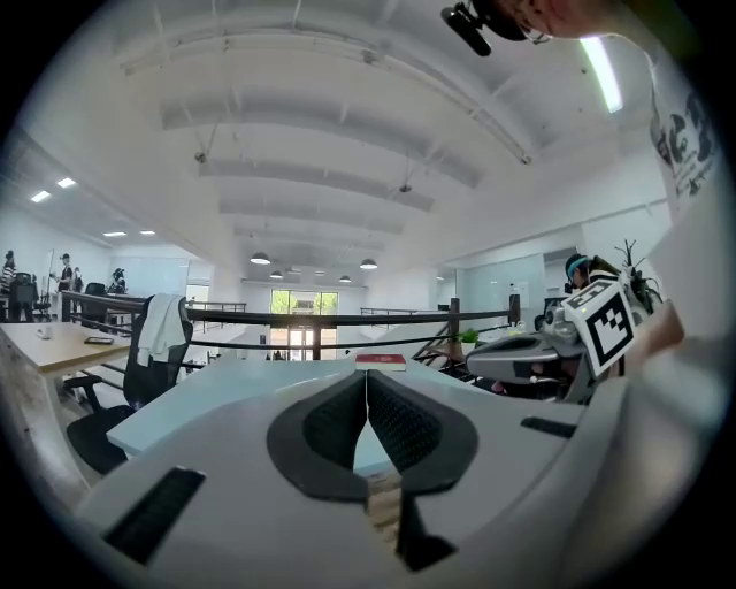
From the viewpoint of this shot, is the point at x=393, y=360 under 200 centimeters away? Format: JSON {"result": true}
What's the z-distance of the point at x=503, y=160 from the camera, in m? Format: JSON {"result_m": 2.470}
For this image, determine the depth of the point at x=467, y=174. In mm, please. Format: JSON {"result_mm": 3191}
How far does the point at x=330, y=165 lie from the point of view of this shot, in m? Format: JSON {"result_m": 3.280}
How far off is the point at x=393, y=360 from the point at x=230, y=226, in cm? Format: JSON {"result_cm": 664.2}
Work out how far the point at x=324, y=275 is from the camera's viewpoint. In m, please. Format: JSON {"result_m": 7.382}
